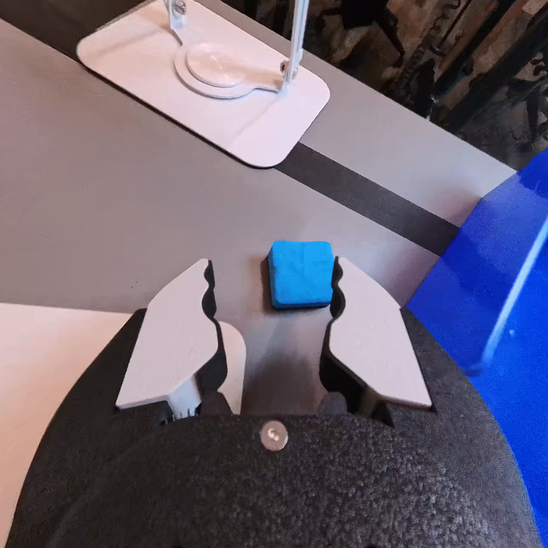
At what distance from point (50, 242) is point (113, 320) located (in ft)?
0.245

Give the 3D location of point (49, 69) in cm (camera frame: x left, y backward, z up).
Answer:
(20.5, -21.0, 18.7)

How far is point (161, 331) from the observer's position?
8.0cm

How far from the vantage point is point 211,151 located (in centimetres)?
21.8

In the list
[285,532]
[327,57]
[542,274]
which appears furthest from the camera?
[327,57]

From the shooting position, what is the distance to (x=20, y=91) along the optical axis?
19.8 cm

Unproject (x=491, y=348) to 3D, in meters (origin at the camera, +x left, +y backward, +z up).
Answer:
(-0.090, -0.095, -0.031)

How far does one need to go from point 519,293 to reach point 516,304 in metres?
0.014

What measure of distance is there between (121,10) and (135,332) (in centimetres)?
37.5

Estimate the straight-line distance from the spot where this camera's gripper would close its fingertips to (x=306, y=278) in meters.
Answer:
0.039

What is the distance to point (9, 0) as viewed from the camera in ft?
0.742

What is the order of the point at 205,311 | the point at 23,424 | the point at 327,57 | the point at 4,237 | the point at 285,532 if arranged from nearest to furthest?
the point at 285,532
the point at 205,311
the point at 23,424
the point at 4,237
the point at 327,57

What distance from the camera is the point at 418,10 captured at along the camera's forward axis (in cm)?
204.3

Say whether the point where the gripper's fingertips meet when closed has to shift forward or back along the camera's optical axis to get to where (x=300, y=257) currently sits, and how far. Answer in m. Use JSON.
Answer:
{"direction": "forward", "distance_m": 0.032}

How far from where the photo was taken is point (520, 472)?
176 millimetres

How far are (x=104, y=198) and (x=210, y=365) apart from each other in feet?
0.604

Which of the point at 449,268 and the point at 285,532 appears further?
the point at 449,268

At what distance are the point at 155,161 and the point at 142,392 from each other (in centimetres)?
20.4

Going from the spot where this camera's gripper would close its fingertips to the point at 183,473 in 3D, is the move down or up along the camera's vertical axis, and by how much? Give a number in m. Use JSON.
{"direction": "down", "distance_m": 0.046}

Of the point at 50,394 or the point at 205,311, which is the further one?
the point at 50,394

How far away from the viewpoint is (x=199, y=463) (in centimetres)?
4.5

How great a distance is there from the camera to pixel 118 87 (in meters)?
0.219

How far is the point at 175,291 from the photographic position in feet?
0.324

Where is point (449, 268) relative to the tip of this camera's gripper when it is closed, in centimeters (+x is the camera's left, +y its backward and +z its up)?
(-14.5, -4.5, -0.4)

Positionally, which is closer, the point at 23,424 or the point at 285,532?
the point at 285,532

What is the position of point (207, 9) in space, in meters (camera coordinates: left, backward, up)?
(0.080, -0.276, 0.317)

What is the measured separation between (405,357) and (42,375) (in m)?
0.196
